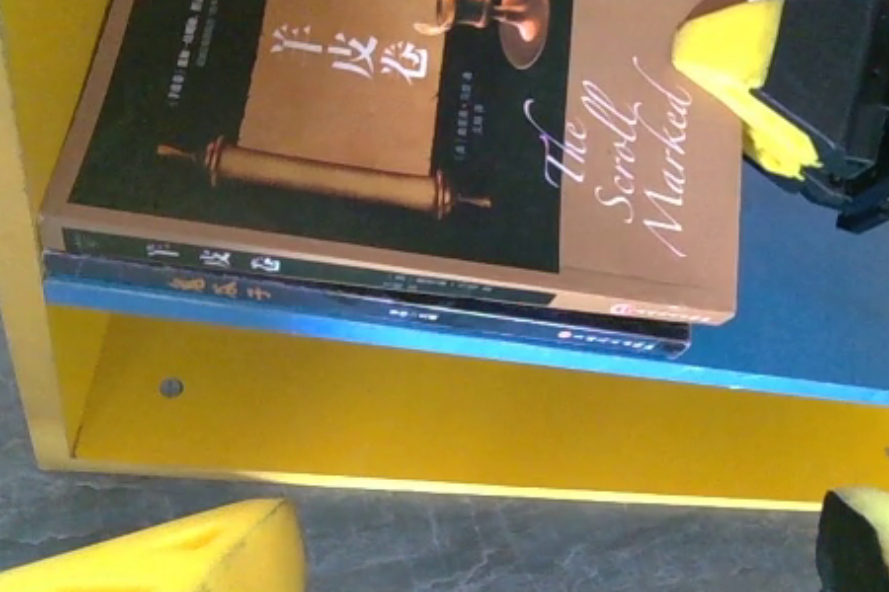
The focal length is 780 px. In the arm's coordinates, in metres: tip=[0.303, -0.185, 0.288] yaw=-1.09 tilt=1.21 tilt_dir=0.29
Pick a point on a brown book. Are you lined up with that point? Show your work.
Brown book: pixel (407, 105)
Where the gripper would land if it went straight down: below the picture
Error right in the picture ≈ -0.017 m
Error up in the picture ≈ 0.160 m
Picture right, in the arm's axes = (cos(yaw), sin(yaw)) = (cos(-1.09), sin(-1.09)) = (0.462, -0.887)
Picture up, in the arm's axes = (-sin(yaw), cos(yaw)) = (0.887, 0.462)
Move = error right × picture right + error up × picture up = -0.017 × (0.462, -0.887) + 0.160 × (0.887, 0.462) = (0.134, 0.089) m
New position = tip + move = (0.303, -0.185) + (0.134, 0.089) = (0.437, -0.096) m
Length of the move = √(0.134² + 0.089²) = 0.161 m
Lined up (within 0.02 m)? 0.161 ≥ 0.02, so no
